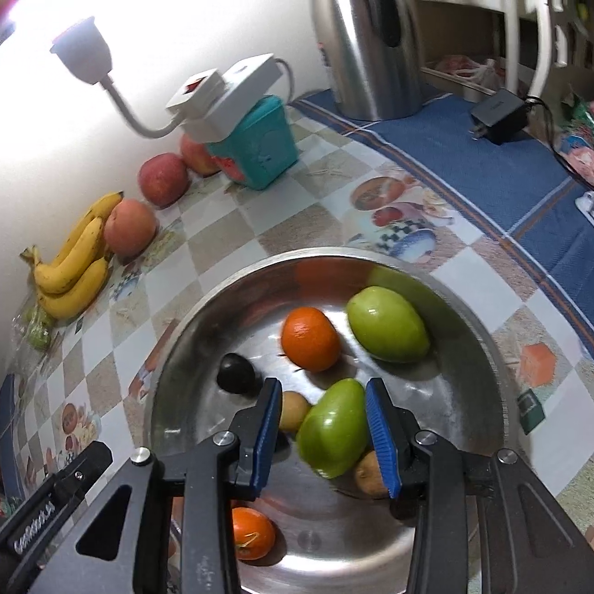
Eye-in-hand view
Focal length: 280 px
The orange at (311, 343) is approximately 39 millimeters in width.
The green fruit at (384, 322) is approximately 36 millimeters in width.
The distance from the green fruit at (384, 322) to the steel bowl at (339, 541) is 140 millimeters.
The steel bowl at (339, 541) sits 132 millimeters from the camera.
